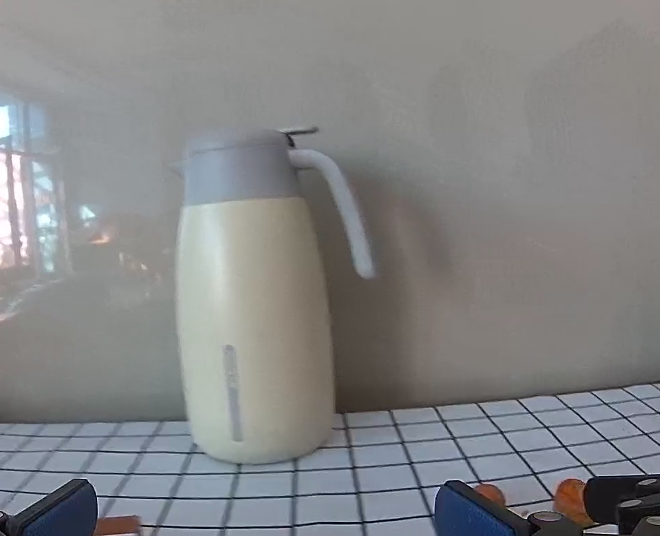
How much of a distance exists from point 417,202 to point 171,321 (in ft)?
0.954

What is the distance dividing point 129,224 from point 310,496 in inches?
13.59

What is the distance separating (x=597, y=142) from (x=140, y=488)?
23.57 inches

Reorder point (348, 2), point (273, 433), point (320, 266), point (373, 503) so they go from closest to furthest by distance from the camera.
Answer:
point (373, 503) → point (273, 433) → point (320, 266) → point (348, 2)

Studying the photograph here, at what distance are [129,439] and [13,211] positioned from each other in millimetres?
303

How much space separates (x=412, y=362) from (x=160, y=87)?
40.3cm

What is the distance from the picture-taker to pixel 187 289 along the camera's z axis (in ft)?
1.342

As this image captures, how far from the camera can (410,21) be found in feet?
1.716

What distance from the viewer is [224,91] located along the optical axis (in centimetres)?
52.2

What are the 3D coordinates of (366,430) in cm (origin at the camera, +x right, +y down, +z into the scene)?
(3.6, 15.0, 46.6)

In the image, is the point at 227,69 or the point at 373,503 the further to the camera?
the point at 227,69

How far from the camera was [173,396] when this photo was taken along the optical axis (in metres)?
0.539

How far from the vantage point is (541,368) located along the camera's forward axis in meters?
0.554

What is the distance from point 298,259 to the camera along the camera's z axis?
0.414 m

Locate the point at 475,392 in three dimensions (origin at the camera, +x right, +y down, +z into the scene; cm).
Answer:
(16.5, 13.4, 55.2)

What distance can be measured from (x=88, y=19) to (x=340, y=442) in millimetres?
540

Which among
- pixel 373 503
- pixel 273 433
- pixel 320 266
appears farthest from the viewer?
pixel 320 266

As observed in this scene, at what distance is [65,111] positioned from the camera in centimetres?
51.5

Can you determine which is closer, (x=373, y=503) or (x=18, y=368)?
(x=373, y=503)

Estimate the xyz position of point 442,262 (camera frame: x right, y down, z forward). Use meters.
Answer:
(0.120, -0.008, 0.542)

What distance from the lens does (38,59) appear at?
0.508m

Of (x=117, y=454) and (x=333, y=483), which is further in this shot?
(x=117, y=454)

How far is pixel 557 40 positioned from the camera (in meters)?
0.530
